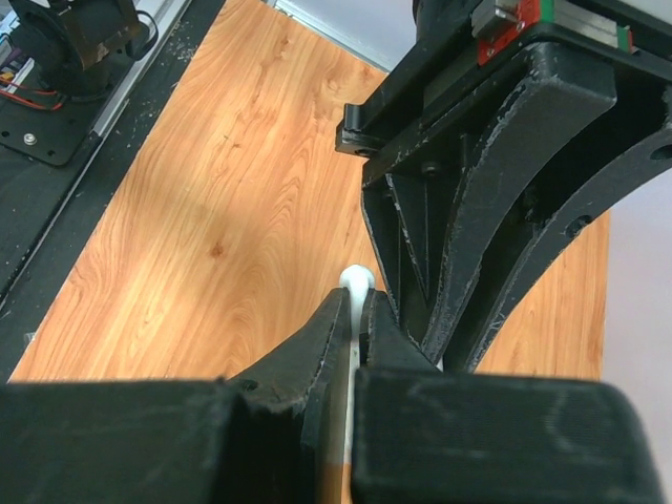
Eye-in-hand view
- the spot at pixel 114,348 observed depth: 44 cm
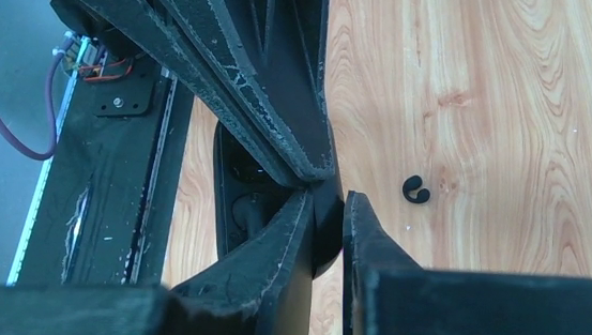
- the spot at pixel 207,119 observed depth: 52 cm
